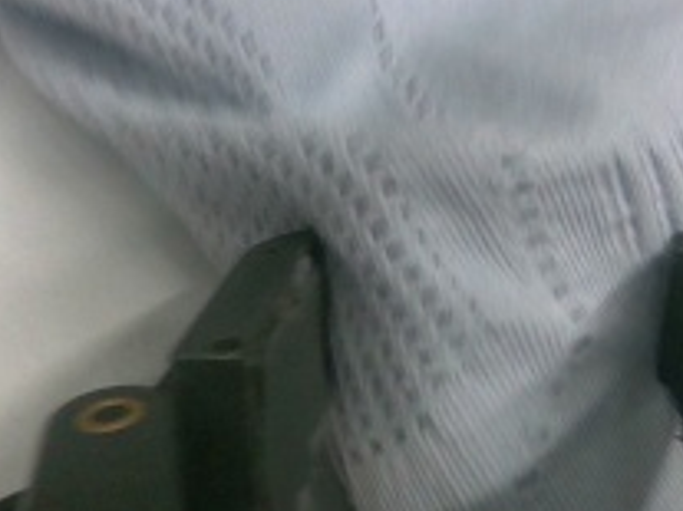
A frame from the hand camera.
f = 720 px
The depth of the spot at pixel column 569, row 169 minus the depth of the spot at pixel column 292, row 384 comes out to 21 mm.
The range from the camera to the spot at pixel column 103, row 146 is 137 mm.
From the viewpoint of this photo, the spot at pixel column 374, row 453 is 95 mm away.
